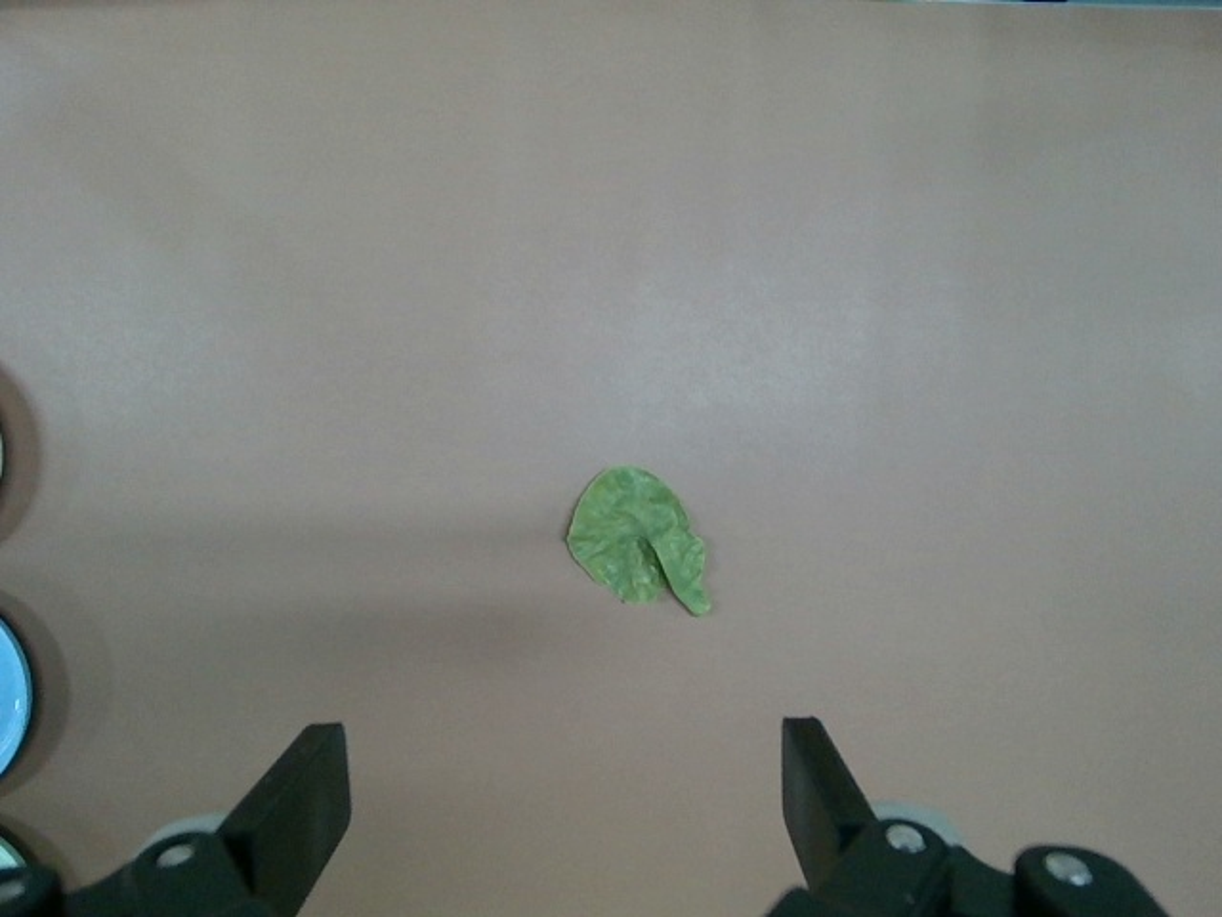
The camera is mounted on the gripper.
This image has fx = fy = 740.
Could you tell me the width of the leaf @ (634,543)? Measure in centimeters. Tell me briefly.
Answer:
The leaf @ (634,543) measures 9.0 centimeters across.
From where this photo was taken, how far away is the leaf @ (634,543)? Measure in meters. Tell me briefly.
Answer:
Measured from the camera, the leaf @ (634,543) is 0.628 meters away.
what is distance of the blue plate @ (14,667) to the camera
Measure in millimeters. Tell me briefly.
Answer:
Seen from the camera, the blue plate @ (14,667) lies at a depth of 614 millimeters.
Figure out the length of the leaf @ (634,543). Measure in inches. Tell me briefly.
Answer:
The length of the leaf @ (634,543) is about 5.8 inches.
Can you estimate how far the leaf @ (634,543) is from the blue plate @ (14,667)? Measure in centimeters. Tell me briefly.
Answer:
The straight-line distance between the blue plate @ (14,667) and the leaf @ (634,543) is 53.1 centimeters.
